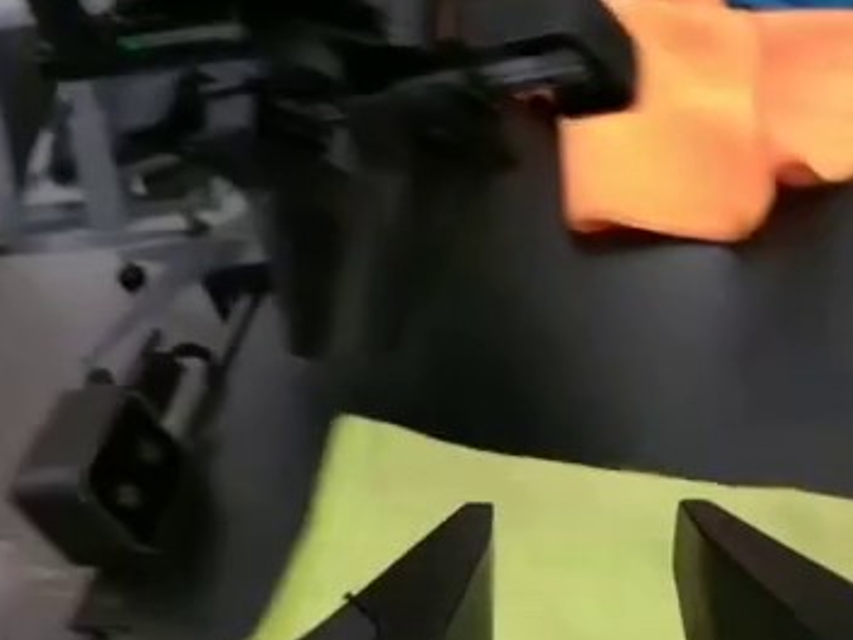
Sliding the orange towel at (x=786, y=93) straight sideways out of the frame, which way is the longer trip, right or left?
Answer:
Left
Suppose the robot wants the orange towel at (x=786, y=93) to leave its view as fast as possible. Should it rotate the camera right or left?
Answer:
Left
